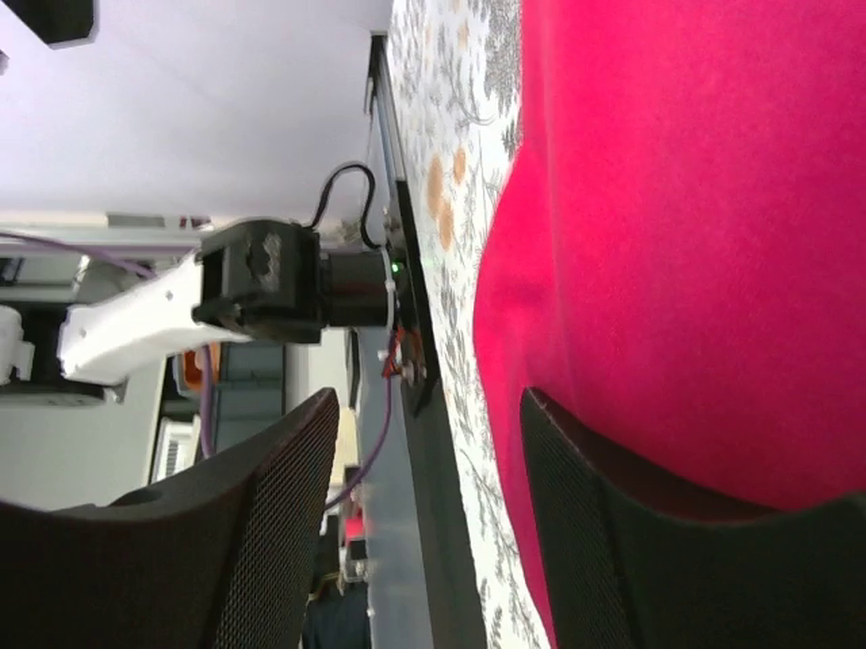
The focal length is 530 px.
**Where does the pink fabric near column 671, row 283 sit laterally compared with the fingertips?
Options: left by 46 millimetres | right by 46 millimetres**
right by 46 millimetres

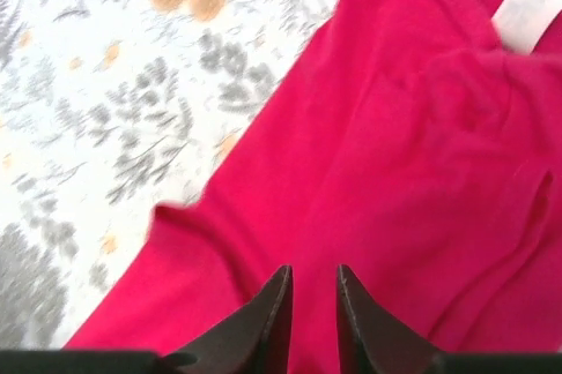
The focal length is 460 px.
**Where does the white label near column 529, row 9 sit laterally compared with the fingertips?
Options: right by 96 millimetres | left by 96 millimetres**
right by 96 millimetres

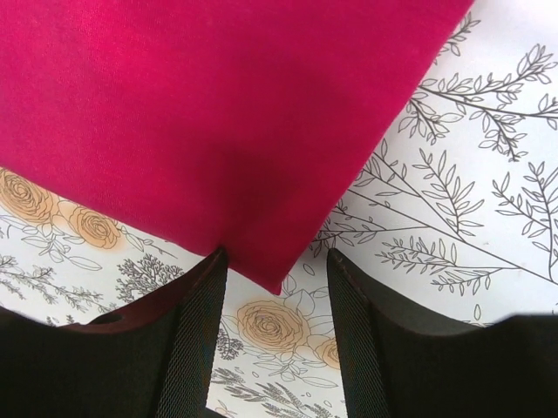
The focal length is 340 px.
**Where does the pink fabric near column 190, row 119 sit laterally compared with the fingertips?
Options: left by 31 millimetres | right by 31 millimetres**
left by 31 millimetres

